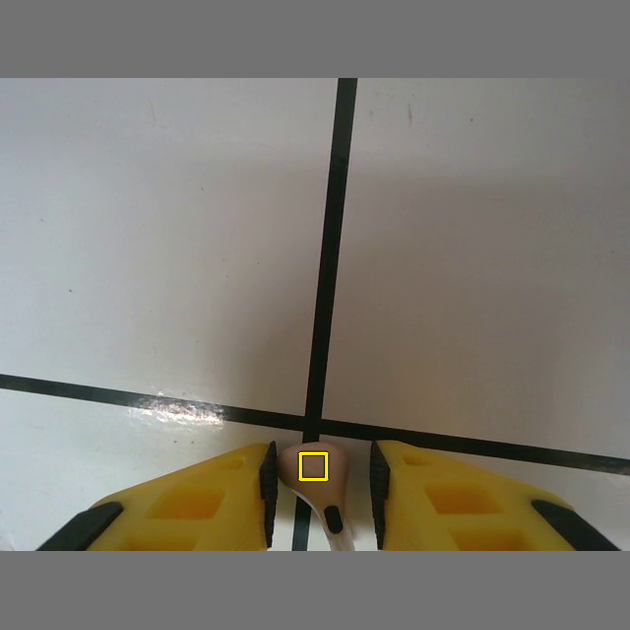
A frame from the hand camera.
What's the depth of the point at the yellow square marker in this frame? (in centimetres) I'd estimate 9.1 cm.
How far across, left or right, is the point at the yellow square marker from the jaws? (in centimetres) About 0.2 cm to the left.
